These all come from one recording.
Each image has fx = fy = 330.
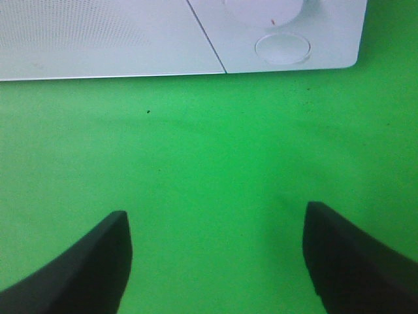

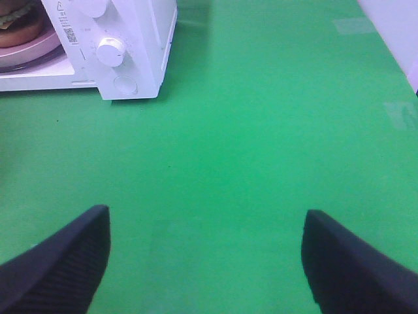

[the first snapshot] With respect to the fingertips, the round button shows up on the right side of the frame.
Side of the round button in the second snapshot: left.
